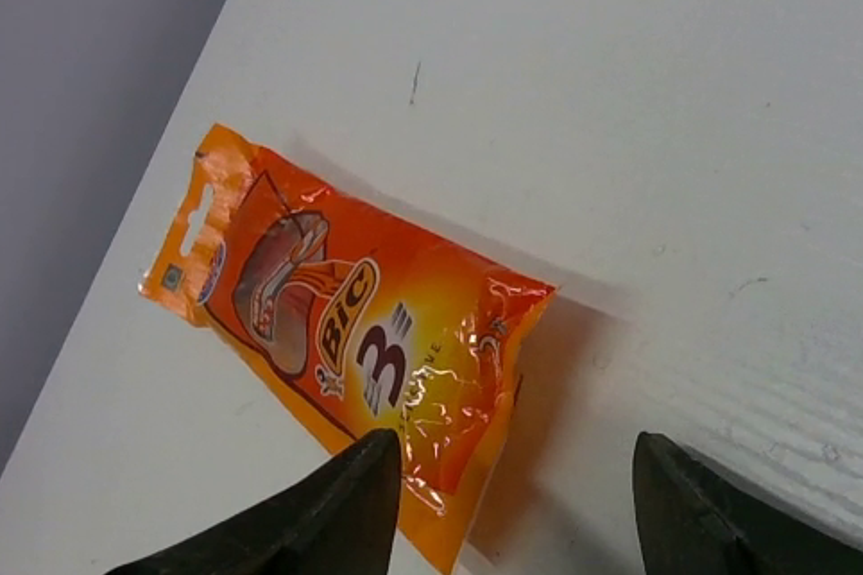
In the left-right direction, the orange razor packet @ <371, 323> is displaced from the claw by 1.4 in left.
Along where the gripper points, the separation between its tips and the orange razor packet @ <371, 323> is 1.6 in.
